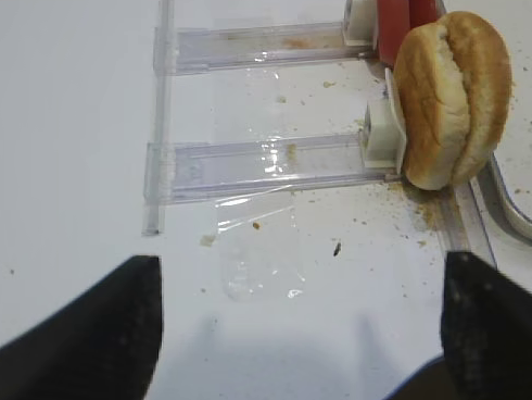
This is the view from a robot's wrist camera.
Question: I need to point straight at the bun halves at <453, 100>. How much left/right, how much up/down?
Answer: I'd say 7.2 cm to the right and 0.8 cm up.

Question: How far must the jaws travel forward to reach the level of the bun halves at <453, 100>?
Answer: About 13.9 cm, forward only.

